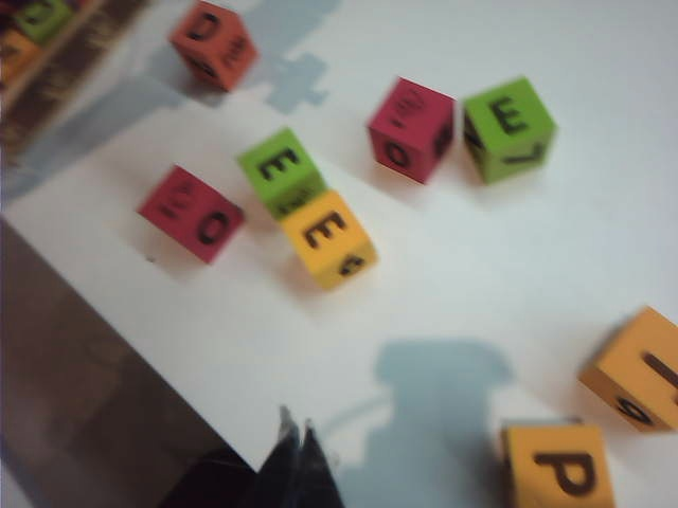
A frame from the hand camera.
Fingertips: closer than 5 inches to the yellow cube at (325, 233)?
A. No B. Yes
A.
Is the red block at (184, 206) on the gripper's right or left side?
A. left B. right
A.
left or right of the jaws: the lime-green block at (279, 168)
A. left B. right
A.
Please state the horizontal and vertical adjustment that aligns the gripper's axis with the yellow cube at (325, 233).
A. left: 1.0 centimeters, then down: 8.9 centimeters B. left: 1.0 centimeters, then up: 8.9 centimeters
A.
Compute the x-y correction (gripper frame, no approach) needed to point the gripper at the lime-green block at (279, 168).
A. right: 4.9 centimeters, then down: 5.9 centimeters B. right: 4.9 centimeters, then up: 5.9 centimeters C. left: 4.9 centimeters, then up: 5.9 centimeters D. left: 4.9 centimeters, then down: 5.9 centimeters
D.
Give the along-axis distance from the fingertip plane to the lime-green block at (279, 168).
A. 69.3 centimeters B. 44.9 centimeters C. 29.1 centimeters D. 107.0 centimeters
C.
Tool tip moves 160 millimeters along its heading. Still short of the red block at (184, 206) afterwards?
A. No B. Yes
B.
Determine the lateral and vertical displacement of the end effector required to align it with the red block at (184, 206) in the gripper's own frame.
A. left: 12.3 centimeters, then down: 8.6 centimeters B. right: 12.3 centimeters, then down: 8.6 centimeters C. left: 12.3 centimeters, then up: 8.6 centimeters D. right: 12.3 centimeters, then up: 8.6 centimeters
A.
